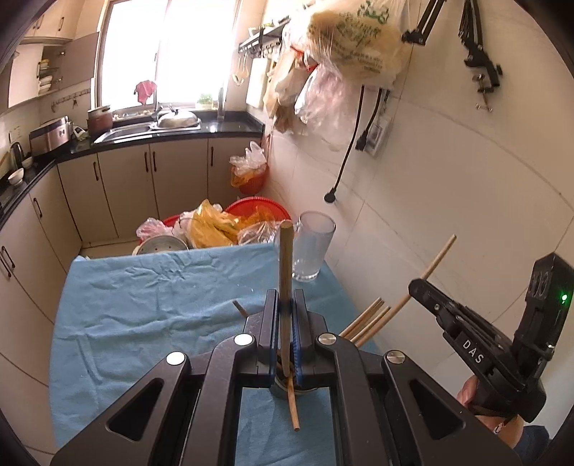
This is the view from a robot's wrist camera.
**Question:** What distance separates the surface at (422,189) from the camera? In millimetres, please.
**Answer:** Close to 399 mm.

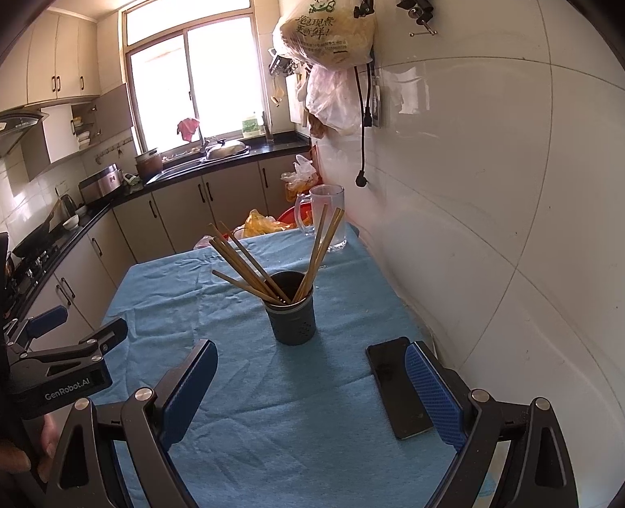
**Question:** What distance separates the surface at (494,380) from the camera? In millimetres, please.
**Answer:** Close to 327 mm.

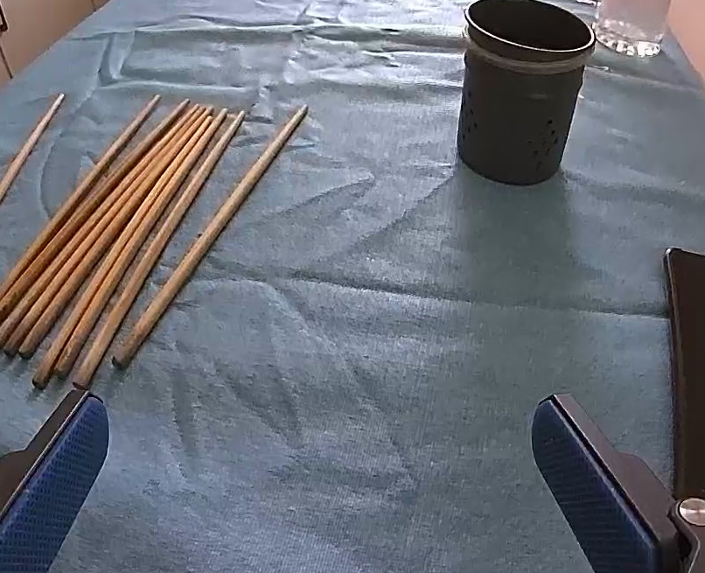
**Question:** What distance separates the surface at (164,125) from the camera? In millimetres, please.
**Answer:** Close to 377 mm.

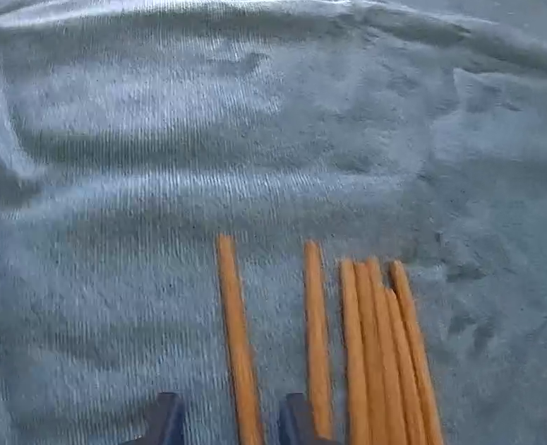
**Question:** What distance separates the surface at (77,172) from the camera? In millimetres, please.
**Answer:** Close to 148 mm.

